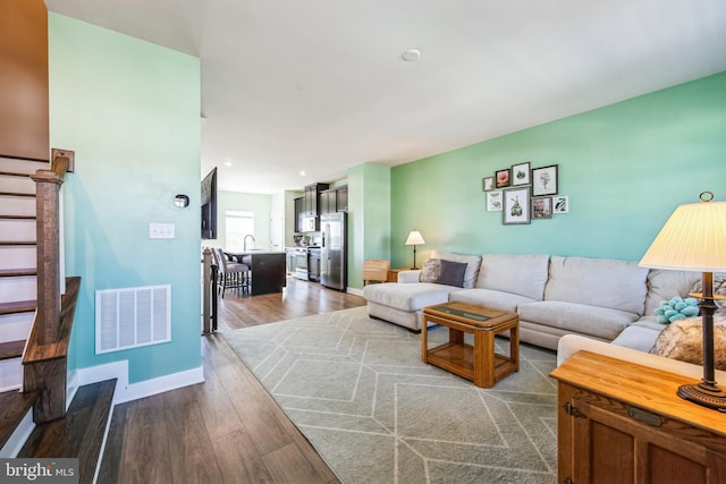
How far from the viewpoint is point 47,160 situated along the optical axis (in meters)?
2.87

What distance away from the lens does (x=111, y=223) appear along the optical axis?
2.05m

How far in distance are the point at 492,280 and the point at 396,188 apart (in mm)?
2813

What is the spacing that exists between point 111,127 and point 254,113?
158cm

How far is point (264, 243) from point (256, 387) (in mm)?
7761

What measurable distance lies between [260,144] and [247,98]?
1.55 meters

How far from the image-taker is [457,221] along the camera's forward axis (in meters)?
4.73

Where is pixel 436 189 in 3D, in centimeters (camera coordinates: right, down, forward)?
(130, -93, 506)

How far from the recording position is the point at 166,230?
7.29 ft

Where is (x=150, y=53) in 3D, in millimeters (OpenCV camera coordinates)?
(-1623, -1437, 2168)

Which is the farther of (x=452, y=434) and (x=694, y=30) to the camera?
(x=694, y=30)

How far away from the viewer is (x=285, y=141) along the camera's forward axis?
4309mm

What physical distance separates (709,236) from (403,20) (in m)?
1.99

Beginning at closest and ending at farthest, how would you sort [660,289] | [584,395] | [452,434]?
[584,395] → [452,434] → [660,289]

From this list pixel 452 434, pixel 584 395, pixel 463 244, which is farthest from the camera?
pixel 463 244

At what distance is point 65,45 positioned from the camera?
6.29 ft

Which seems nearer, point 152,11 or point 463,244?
point 152,11

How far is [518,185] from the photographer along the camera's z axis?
155 inches

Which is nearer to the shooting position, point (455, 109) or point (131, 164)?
point (131, 164)

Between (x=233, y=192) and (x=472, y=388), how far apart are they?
28.3ft

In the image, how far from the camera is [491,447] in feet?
5.24

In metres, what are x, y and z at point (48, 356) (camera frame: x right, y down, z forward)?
(-1.57, 0.57, 1.41)

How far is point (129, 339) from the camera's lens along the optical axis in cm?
210
